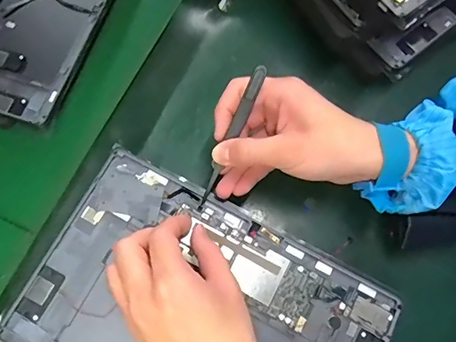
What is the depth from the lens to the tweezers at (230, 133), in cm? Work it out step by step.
Edges: (262, 65), (198, 209)
Real size across the view ≈ 12.0 cm
Size in pixels = √((262 - 198)² + (209 - 65)²) = 158 px
Focal length ≈ 420 px
Depth = focal length × real size / size in pixels = 420 × 12.0 / 158 = 31.9 cm
